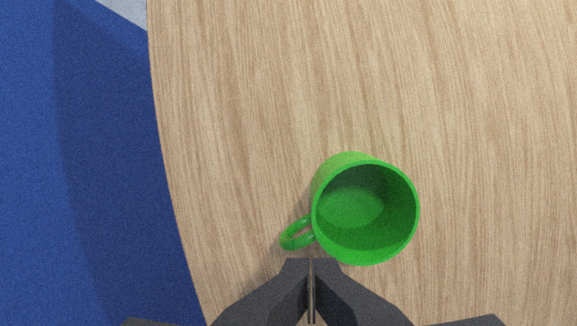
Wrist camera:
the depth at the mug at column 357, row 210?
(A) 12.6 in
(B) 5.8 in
(A) 12.6 in
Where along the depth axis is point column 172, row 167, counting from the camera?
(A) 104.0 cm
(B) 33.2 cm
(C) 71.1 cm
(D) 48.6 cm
(B) 33.2 cm
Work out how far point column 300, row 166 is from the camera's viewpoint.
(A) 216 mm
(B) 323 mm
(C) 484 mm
(B) 323 mm
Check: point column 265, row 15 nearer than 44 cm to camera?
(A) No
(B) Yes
(B) Yes
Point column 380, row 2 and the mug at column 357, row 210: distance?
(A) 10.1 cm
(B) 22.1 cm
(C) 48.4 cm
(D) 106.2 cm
(B) 22.1 cm
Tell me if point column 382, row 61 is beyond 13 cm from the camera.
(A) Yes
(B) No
(A) Yes
